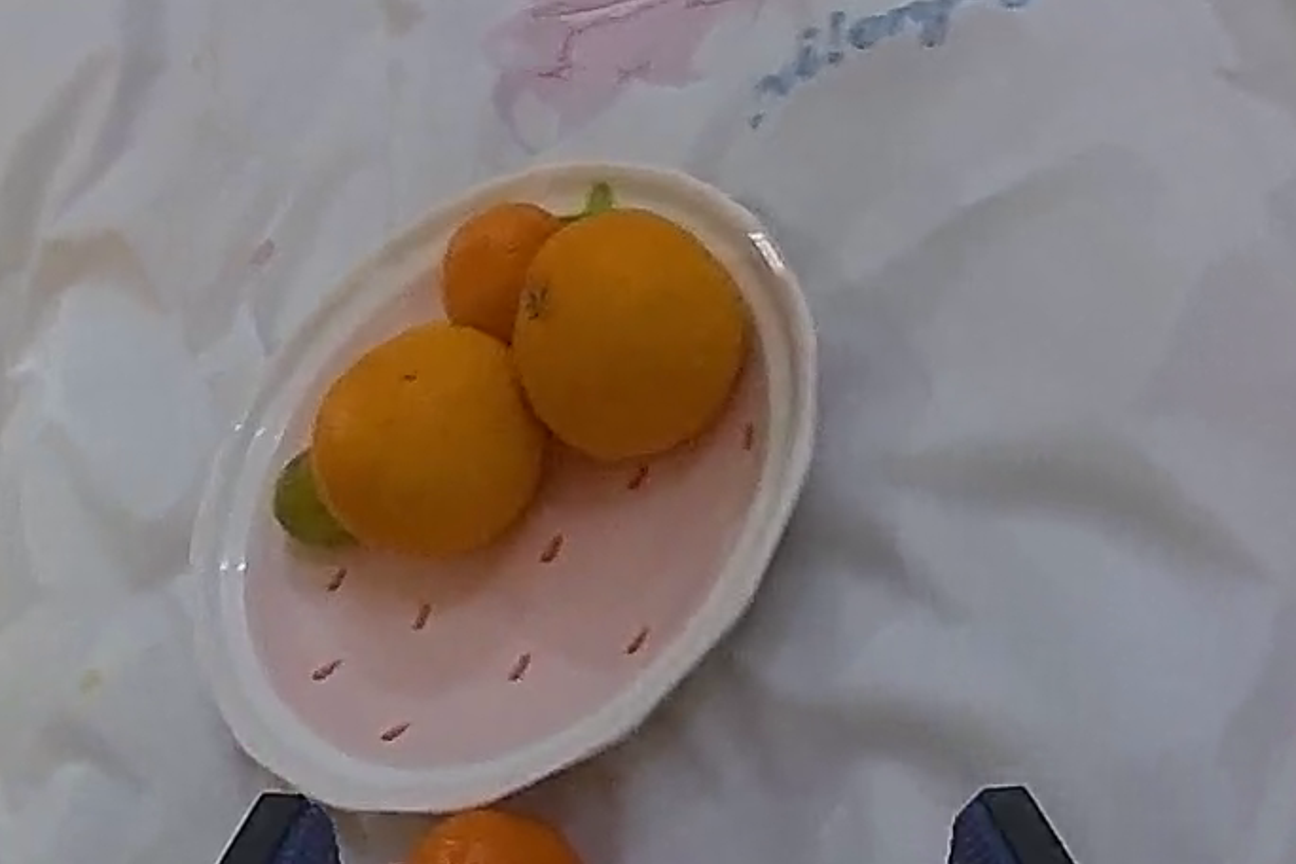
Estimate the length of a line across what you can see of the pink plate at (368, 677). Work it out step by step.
Real size ≈ 19.5 cm
Edge pixels: (260, 762), (749, 216)
Size in pixels = sqrt((749 - 260)^2 + (762 - 216)^2) = 733 px
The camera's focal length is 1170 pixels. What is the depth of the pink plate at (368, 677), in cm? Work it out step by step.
Distance = focal length * real size / size in pixels = 1170 * 19.5 / 733 = 31.1 cm
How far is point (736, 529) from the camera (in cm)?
27.7
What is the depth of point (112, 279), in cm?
46.6
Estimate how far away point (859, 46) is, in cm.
30.3
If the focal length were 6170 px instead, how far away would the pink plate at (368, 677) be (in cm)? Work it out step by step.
Distance = focal length * real size / size in pixels = 6170 * 19.5 / 733 = 164.1 cm
